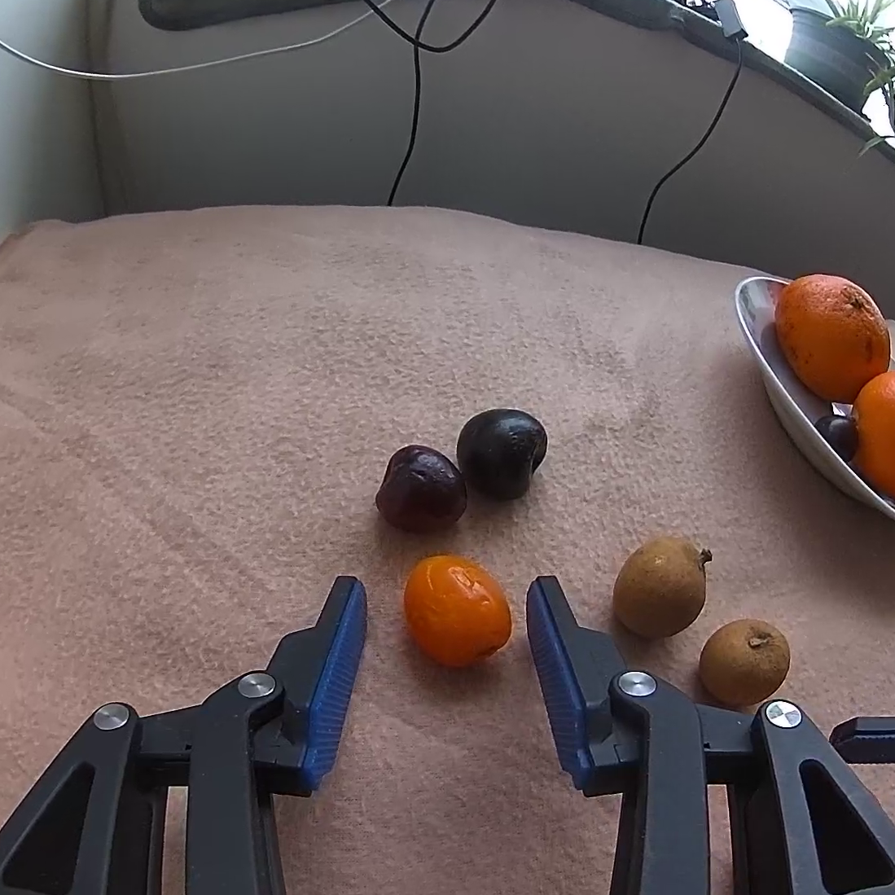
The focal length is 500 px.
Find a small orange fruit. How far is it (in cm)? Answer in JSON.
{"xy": [454, 604], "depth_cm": 11.0}
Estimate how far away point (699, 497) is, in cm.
16.5
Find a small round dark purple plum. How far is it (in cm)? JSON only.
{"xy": [423, 490], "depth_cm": 13.1}
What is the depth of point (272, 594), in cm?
11.9
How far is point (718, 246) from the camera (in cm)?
45.3
